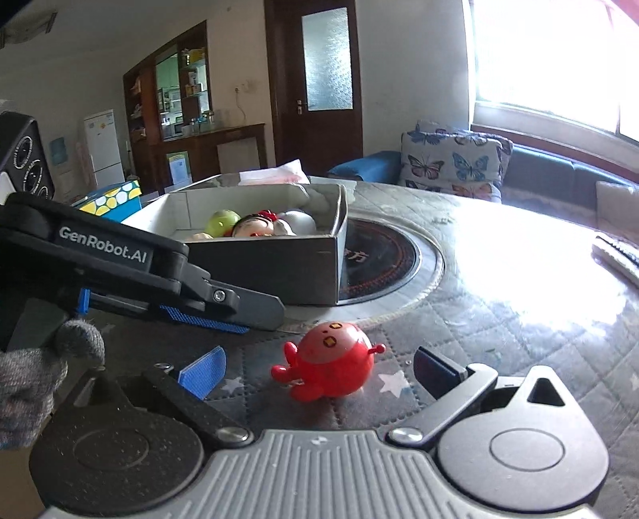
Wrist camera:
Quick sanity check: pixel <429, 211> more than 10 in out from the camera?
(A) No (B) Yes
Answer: (B)
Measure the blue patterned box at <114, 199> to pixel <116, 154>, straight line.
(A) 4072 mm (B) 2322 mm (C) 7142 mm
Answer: (A)
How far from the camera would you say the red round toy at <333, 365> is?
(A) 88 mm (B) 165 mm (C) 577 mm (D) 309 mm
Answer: (B)
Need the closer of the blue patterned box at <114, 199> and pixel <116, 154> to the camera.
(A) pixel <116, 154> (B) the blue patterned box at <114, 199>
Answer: (B)
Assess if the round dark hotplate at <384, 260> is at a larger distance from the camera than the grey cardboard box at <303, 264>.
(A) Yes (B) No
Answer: (A)
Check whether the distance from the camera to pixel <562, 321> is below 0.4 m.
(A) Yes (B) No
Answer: (A)
